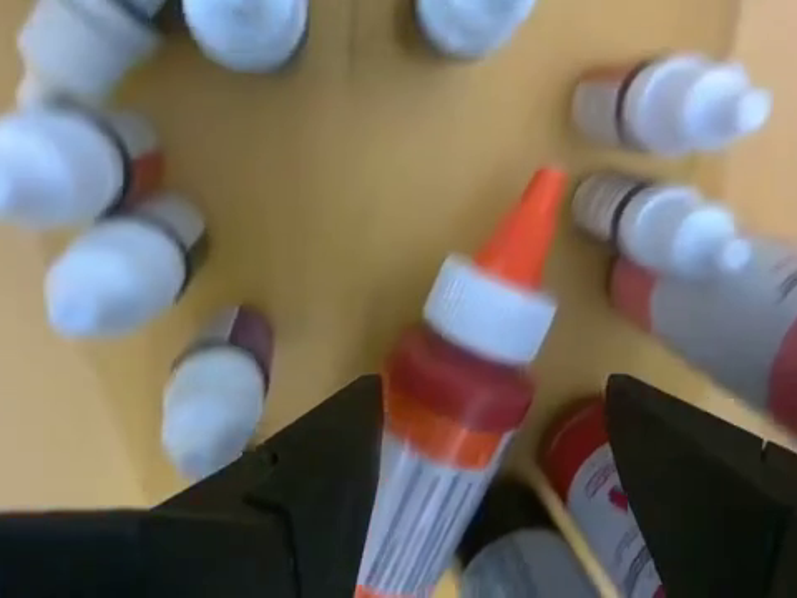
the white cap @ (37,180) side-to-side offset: 7 centimetres to the left
